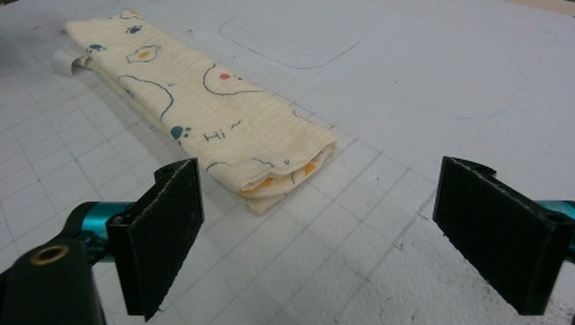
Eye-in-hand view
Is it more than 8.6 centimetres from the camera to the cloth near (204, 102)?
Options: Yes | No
Yes

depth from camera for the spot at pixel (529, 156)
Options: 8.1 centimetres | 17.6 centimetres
17.6 centimetres

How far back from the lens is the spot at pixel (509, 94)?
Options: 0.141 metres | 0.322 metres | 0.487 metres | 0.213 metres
0.213 metres

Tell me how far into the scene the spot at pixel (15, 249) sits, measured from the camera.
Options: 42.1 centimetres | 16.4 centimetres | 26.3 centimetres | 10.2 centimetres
16.4 centimetres

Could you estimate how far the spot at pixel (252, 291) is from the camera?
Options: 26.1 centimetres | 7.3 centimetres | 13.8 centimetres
13.8 centimetres

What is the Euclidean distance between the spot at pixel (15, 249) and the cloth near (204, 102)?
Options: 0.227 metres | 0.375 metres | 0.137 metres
0.137 metres

